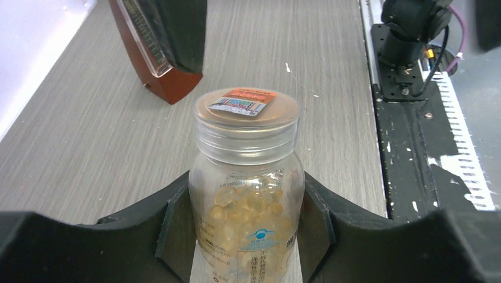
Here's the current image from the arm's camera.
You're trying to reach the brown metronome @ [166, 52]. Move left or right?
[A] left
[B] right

A

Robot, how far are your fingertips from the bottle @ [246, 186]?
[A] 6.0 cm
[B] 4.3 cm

A

